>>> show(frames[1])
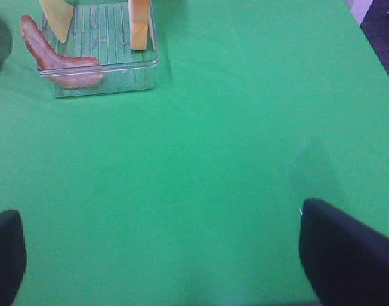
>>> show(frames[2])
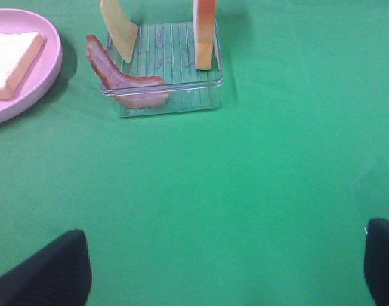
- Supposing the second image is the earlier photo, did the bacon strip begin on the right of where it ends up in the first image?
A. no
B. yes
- B. yes
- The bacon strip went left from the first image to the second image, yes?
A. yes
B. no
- B. no
